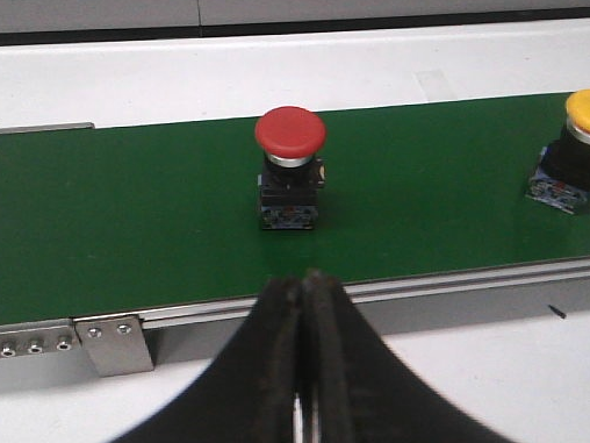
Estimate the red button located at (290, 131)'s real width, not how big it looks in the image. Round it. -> 4 centimeters
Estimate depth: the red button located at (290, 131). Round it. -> 31 centimeters
